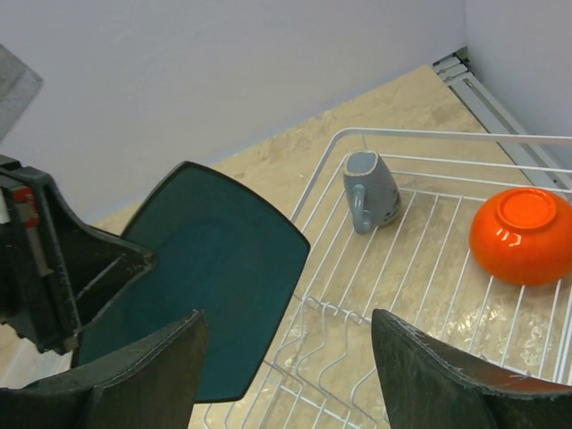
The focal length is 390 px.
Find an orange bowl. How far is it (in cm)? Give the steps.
Location: (525, 232)
Edge pixels: (526, 188), (526, 284)
Apparent size = 284 − 188 = 96 px
True size ≈ 9.8 cm
Depth = focal length × true size ÷ apparent size = 390 × 9.8 ÷ 96 = 39.8 cm
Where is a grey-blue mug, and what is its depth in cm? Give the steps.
Location: (373, 196)
Edge pixels: (362, 151), (380, 225)
Apparent size = √((380 − 362)² + (225 − 151)²) = 76 px
True size ≈ 10.1 cm
Depth = focal length × true size ÷ apparent size = 390 × 10.1 ÷ 76 = 51.8 cm
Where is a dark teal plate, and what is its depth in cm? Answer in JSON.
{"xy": [231, 248], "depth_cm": 33.2}
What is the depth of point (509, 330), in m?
0.40
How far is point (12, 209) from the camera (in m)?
0.17
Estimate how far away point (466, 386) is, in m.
0.07
